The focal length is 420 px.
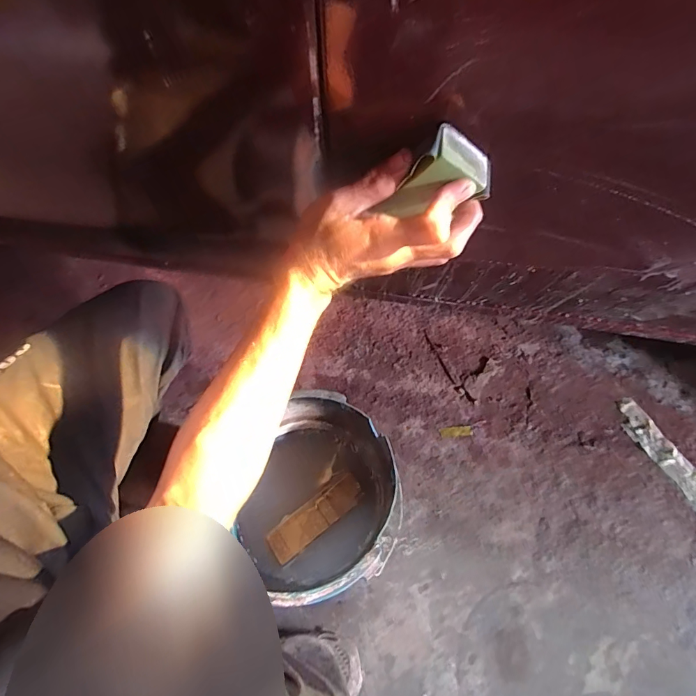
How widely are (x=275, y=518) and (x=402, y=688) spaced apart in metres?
0.305

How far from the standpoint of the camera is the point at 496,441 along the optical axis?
2.631 ft

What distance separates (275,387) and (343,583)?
0.821 ft

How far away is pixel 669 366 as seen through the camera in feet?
2.775

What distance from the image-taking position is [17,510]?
31.9cm

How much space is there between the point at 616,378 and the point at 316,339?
0.627 m

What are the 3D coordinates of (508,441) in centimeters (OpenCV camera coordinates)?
(31.0, 18.0, 80.3)

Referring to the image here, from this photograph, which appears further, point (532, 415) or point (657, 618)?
point (532, 415)

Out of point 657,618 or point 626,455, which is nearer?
point 657,618

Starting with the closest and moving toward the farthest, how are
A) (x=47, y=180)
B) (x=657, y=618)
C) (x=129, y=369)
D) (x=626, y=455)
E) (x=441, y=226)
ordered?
(x=441, y=226) < (x=129, y=369) < (x=657, y=618) < (x=626, y=455) < (x=47, y=180)

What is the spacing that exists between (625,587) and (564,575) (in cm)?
9.2

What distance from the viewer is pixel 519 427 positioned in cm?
81.6

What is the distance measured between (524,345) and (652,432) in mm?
282

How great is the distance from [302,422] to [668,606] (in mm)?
643

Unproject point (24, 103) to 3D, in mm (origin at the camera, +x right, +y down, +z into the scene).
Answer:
(-608, -460, 782)

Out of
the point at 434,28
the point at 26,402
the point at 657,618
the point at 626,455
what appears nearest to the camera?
the point at 434,28

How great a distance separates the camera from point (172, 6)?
1.484ft

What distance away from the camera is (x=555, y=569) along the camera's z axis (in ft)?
2.269

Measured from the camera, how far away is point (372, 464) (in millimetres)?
650

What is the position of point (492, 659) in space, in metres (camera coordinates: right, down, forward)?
(0.216, 0.465, 0.620)

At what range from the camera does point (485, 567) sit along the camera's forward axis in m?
0.688

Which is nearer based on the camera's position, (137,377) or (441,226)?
(441,226)

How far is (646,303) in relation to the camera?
0.467m
